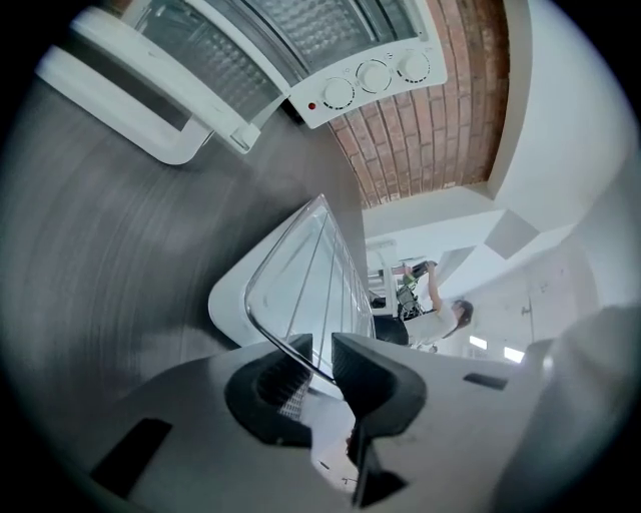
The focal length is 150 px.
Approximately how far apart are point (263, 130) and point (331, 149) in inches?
11.29

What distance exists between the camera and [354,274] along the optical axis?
11.81 inches

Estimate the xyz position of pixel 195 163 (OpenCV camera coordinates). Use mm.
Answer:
(-96, -72, 84)

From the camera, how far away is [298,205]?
0.199 m

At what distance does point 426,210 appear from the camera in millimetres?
662

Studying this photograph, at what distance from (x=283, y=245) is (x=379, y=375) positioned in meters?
0.139

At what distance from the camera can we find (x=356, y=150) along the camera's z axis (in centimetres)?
52.0

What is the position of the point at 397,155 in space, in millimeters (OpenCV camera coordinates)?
(310, -424, 518)

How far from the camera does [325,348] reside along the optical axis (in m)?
0.195

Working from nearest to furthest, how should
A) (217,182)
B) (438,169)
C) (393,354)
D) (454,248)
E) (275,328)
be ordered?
1. (393,354)
2. (217,182)
3. (275,328)
4. (438,169)
5. (454,248)

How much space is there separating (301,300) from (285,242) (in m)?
0.068

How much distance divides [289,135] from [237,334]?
0.279 meters

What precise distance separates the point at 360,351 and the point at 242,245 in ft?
0.378

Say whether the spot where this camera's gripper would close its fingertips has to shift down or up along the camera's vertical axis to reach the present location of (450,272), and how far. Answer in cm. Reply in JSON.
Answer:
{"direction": "down", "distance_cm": 11.1}

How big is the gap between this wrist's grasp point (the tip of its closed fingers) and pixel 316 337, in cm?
8.9

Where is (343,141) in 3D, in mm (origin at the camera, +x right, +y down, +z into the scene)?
(79, -440, 487)

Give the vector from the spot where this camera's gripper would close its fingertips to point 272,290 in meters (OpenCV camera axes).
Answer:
(-0.054, -0.023, 0.028)

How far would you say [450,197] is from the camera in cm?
61.1

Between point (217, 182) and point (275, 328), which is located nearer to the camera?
point (217, 182)

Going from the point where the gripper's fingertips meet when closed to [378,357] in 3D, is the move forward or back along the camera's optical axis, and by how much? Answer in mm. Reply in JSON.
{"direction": "back", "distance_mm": 43}

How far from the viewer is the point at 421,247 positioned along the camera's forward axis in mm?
856

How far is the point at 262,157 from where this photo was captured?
149mm

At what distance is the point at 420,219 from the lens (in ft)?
2.186

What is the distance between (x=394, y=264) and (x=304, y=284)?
1.022 meters

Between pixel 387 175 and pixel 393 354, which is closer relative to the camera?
pixel 393 354

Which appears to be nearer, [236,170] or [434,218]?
[236,170]

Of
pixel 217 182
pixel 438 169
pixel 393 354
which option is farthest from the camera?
pixel 438 169
